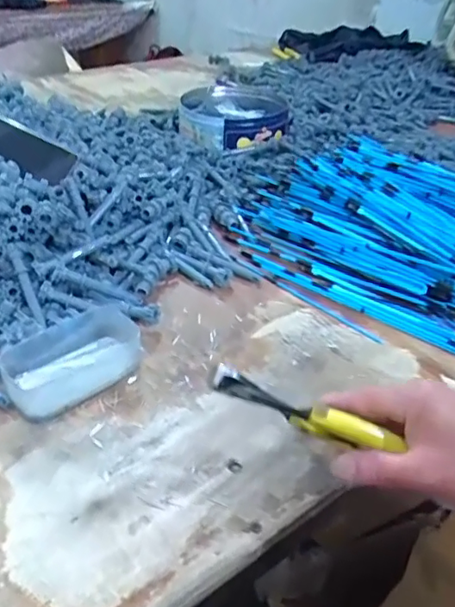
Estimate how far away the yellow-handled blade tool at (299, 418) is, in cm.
32.2
